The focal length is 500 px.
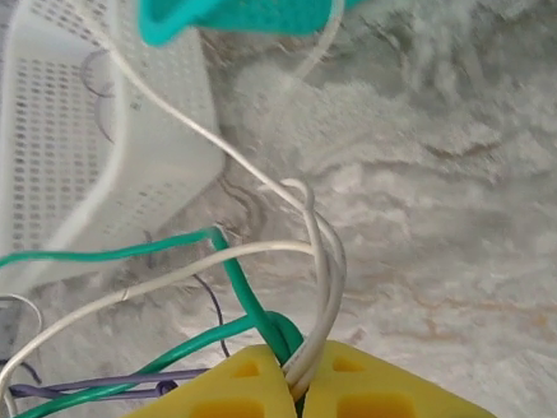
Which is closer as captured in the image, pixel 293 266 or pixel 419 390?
pixel 419 390

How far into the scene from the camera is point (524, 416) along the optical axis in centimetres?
20.3

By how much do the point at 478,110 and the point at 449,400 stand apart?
0.632ft

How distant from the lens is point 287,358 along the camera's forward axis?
86 mm

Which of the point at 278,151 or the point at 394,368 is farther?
the point at 278,151

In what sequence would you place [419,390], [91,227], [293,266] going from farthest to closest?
[91,227], [293,266], [419,390]

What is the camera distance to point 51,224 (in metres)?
0.485

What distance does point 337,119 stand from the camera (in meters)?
0.303

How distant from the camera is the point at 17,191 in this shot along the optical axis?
1.597 feet

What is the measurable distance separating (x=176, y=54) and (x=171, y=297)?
0.198 m

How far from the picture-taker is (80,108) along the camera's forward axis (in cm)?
56.3

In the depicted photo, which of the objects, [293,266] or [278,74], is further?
[278,74]

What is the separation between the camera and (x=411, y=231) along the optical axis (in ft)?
0.833

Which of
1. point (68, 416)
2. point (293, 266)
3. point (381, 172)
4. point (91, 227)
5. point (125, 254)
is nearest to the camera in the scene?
point (381, 172)

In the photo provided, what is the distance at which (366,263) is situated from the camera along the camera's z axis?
273mm

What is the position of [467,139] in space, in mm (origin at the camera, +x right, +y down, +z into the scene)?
(91, -34, 235)

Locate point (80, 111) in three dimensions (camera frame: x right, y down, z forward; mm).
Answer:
(-222, -110, 561)

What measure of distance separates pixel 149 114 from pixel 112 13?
72 mm

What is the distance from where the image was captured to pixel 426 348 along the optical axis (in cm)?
24.0

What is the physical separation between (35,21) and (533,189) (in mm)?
561

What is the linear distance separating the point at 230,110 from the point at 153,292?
0.578ft

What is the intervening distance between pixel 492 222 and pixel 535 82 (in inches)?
2.56

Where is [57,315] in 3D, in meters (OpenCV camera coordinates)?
(-0.267, 0.128, 0.618)
